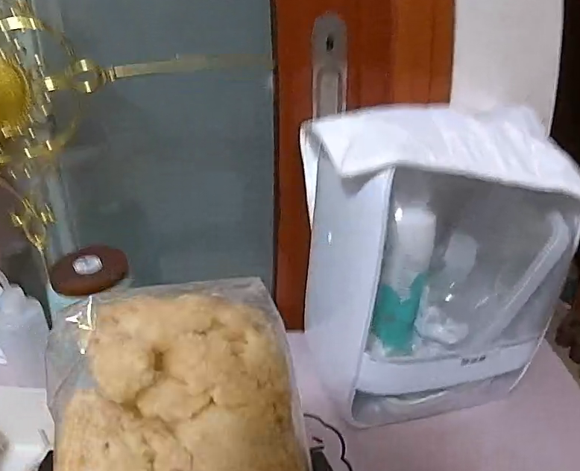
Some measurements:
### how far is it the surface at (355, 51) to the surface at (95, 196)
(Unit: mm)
334

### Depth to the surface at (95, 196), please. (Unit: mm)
499

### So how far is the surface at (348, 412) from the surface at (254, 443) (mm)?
358

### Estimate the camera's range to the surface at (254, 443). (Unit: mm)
91

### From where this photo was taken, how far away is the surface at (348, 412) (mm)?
419

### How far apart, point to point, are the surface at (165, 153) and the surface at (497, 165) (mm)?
340

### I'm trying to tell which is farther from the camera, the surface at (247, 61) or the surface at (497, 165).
surface at (247, 61)

